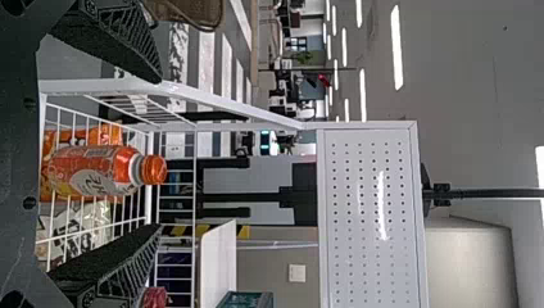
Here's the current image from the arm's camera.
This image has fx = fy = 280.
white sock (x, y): No white sock in this image.
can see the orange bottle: True.
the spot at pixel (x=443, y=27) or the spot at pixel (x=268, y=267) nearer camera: spot at pixel (x=268, y=267)
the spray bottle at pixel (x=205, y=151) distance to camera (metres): Not in the image.
